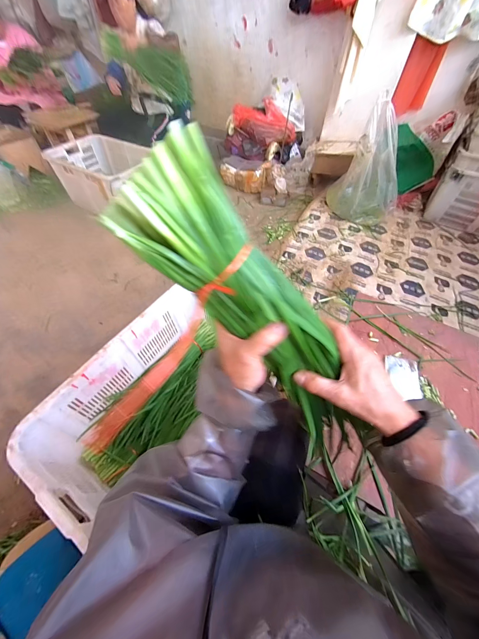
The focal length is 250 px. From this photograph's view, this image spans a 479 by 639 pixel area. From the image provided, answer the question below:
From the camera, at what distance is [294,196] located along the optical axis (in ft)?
7.331

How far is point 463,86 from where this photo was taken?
1.729 m

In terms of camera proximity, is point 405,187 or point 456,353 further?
point 405,187

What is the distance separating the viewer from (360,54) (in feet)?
5.597

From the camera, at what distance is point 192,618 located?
186 millimetres

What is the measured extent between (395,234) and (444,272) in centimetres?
44.7

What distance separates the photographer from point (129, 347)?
78.9 centimetres

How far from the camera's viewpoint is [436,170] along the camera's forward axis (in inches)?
73.37

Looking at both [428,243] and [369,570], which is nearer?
[369,570]

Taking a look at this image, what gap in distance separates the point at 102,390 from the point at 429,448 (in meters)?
0.819

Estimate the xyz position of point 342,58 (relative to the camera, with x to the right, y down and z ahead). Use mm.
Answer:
(736, -1860, 1750)

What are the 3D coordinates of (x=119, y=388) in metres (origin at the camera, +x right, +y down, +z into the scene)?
(-0.403, 0.234, 0.829)

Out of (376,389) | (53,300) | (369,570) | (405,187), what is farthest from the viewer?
(405,187)

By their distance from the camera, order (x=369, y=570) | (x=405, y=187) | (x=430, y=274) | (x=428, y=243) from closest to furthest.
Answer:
(x=369, y=570) < (x=430, y=274) < (x=428, y=243) < (x=405, y=187)

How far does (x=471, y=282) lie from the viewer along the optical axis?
151.3cm

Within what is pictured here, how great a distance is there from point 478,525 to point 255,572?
0.224m

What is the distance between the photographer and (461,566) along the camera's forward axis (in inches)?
9.57

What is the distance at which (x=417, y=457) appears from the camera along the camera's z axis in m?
0.255

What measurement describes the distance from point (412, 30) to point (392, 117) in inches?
24.28

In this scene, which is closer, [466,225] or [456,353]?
[456,353]

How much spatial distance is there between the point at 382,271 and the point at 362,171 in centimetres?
70.7

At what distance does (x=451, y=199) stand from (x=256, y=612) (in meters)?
2.452

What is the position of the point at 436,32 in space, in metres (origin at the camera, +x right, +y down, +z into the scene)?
(1.260, -1.841, 1.575)
